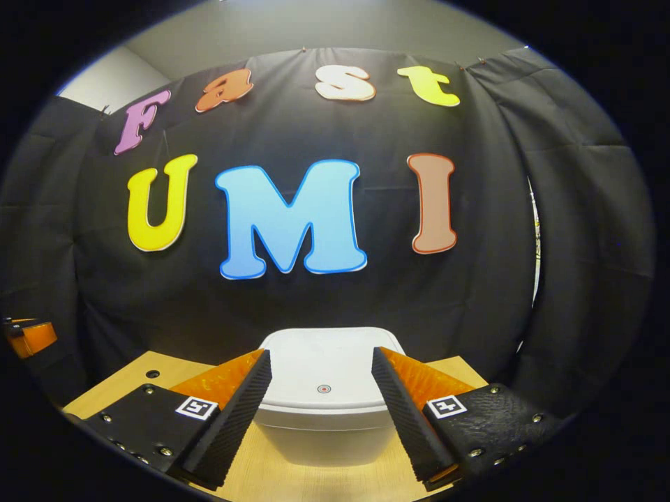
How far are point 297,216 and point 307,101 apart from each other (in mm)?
390

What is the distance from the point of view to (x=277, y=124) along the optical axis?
480 millimetres

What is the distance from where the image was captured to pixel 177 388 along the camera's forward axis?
6.5 centimetres

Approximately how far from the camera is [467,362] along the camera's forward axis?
57.3cm

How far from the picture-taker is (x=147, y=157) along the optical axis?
0.448m

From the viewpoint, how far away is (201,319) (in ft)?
1.622

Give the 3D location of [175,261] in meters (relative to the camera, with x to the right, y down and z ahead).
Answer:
(-0.412, 0.027, 0.470)

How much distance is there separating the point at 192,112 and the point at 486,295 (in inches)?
44.01

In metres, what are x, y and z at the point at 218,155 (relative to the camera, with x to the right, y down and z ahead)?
(-0.296, -0.283, 0.468)

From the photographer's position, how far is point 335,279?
505 mm

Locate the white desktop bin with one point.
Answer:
(323, 408)

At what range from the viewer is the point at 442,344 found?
1.920 ft

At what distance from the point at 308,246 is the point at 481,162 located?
0.575 m

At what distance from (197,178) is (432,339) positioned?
2.737 ft

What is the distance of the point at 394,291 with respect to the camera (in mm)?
538
